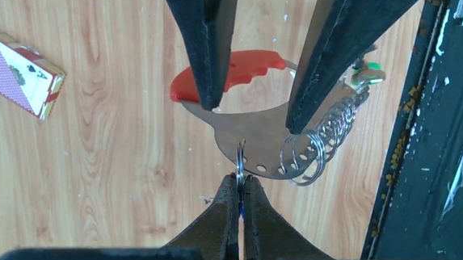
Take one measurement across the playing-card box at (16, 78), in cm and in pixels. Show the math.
Real span ~ 7.0 cm
Edges: (5, 96), (35, 49)
Span in pixels = sqrt((35 - 5)**2 + (96 - 49)**2) = 56 px
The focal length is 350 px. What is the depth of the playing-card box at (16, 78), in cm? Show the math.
Depth = focal length * real span / span in pixels = 350 * 7.0 / 56 = 43.8 cm
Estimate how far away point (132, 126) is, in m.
0.443
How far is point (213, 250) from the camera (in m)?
0.072
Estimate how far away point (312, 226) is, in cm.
45.8
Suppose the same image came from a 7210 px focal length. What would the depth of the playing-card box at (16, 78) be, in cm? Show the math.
Depth = focal length * real span / span in pixels = 7210 * 7.0 / 56 = 901.2 cm
